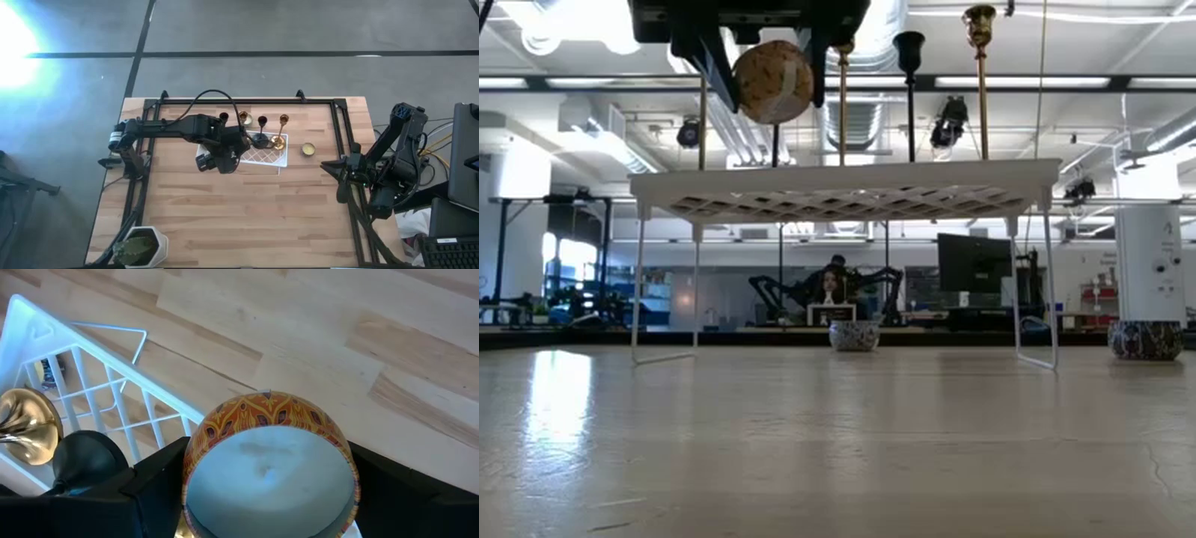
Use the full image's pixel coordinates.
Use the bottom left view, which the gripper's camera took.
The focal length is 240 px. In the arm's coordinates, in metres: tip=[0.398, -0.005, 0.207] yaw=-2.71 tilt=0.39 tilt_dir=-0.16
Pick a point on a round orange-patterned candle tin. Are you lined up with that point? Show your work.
Round orange-patterned candle tin: pixel (270, 467)
Going straight down, the gripper lands at: (263, 448)
Offset right in the image ≈ 0.008 m
Offset up in the image ≈ 0.001 m
Image right, in the arm's axes = (cos(yaw), sin(yaw)) = (cos(-2.71), sin(-2.71)) = (-0.908, -0.418)
Image up, in the arm's axes = (-sin(yaw), cos(yaw)) = (0.418, -0.908)
Move = offset right × image right + offset up × image up = 0.008 × (-0.908, -0.418) + 0.001 × (0.418, -0.908) = (-0.007, -0.004) m
Goal = tip + move = (0.398, -0.005) + (-0.007, -0.004) = (0.391, -0.009) m
Distance to move = √((-0.007)² + (-0.004)²) = 0.008 m
Lined up (within 0.02 m)? 0.008 < 0.02, so yes
